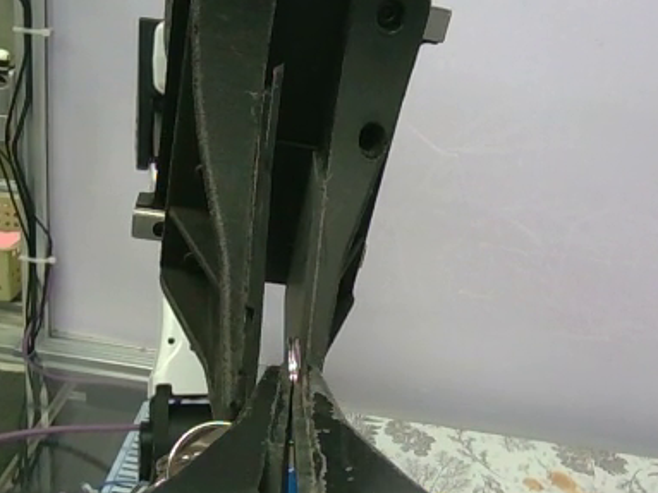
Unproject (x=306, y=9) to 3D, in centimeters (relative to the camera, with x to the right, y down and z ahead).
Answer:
(-0.6, -6.5, 19.0)

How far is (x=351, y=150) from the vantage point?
18.1 cm

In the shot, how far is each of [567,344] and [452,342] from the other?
0.468 feet

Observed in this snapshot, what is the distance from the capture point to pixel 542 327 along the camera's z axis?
836mm

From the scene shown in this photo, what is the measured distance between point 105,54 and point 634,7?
55.4 cm

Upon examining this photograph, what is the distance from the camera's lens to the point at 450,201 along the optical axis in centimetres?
78.5

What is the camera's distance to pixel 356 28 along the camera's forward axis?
183 millimetres

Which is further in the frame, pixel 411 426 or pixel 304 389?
pixel 411 426

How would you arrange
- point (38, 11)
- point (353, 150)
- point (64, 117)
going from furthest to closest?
point (64, 117)
point (38, 11)
point (353, 150)

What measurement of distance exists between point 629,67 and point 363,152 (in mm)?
651

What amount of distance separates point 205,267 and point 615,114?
0.672m

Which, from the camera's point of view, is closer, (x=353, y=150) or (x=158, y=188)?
(x=353, y=150)

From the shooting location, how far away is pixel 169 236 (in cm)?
21.3

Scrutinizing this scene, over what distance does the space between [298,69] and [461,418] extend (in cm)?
76.1

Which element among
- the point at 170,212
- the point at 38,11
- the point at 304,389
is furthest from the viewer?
the point at 38,11

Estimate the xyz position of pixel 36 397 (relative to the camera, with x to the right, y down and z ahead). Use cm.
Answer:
(-33.1, 17.1, 73.6)

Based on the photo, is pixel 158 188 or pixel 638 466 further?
pixel 638 466

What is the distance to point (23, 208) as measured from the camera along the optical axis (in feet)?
2.533

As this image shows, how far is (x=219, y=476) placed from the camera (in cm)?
8.3

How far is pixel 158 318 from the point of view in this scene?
0.843 meters

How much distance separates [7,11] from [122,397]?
0.449m

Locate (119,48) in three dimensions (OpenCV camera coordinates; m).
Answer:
(-0.226, -0.212, 0.729)

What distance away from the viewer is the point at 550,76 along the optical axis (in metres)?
0.738
